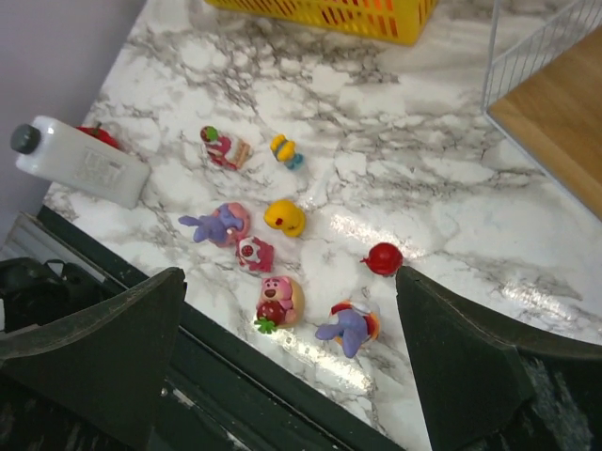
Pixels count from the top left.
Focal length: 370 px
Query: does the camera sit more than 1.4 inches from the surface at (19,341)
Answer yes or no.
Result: Yes
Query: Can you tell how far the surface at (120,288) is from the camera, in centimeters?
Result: 56.2
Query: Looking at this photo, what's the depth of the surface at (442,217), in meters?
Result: 0.404
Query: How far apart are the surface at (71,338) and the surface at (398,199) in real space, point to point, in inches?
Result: 15.3
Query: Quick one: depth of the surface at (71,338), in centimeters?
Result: 8.0
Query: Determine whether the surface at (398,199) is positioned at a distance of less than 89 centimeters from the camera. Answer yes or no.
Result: Yes
